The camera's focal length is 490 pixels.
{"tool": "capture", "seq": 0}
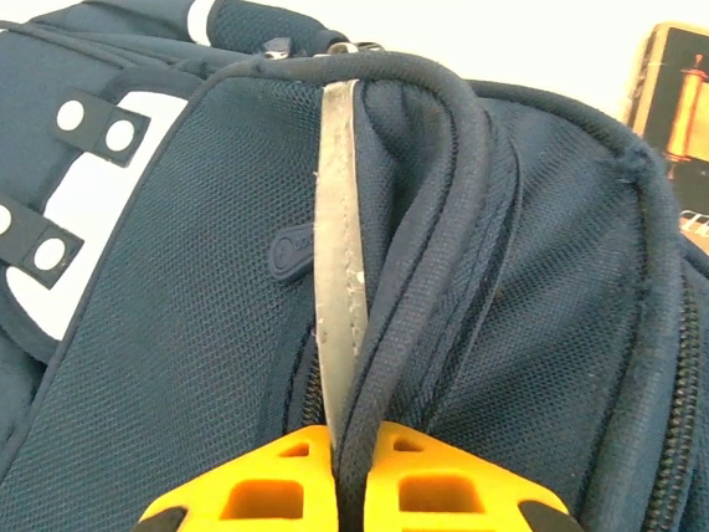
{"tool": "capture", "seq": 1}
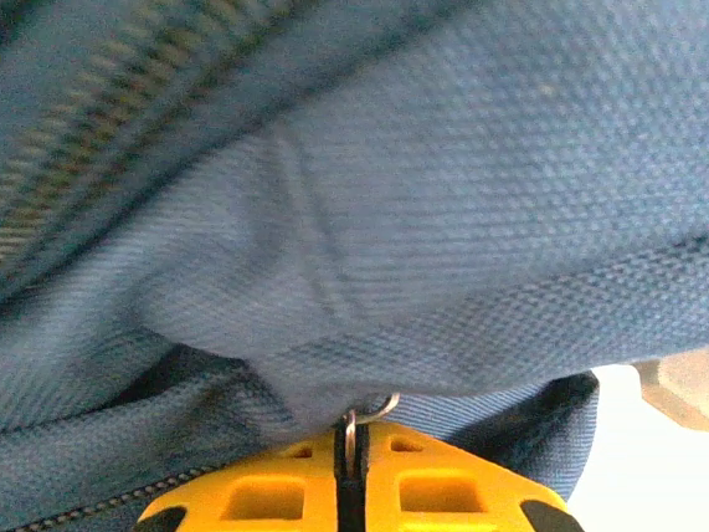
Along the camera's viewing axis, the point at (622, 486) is 25.3 cm out.
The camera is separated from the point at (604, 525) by 24.4 cm.
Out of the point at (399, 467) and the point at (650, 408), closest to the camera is the point at (399, 467).
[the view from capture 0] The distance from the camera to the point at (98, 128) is 22.1 cm.
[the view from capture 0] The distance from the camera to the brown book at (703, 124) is 31.0 cm.
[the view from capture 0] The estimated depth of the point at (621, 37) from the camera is 33.9 cm.
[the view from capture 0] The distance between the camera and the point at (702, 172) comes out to 29.8 cm.
